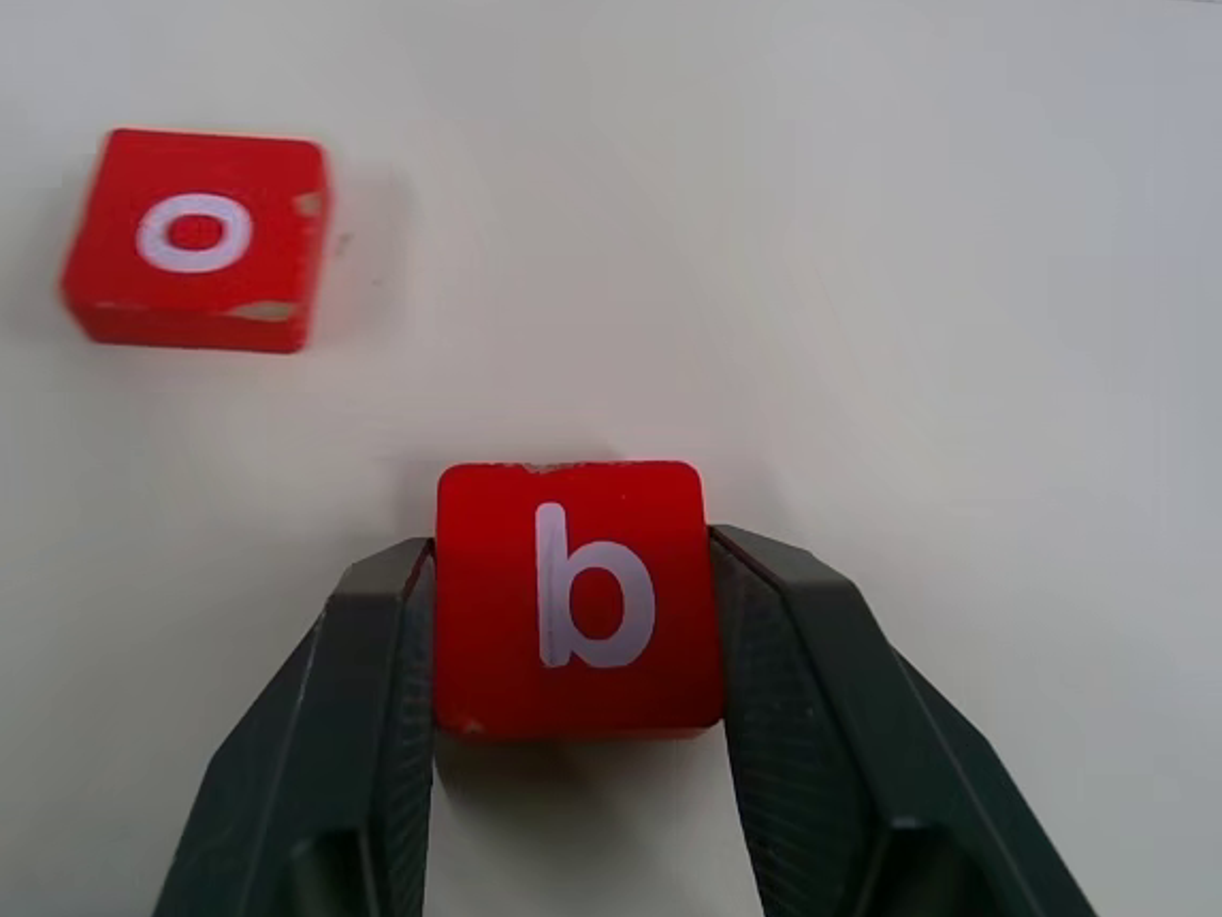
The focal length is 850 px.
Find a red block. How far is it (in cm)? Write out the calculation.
Position in the image: (195, 254)
Endpoints: (80, 233), (320, 248)
Apparent span = √((320 − 80)² + (248 − 233)²) = 240 px
True span ≈ 3.1 cm
Depth = focal length × true span / apparent span = 850 × 3.1 / 240 = 11.0 cm
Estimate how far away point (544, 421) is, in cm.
12.0
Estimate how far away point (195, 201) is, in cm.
11.5
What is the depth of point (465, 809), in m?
0.101
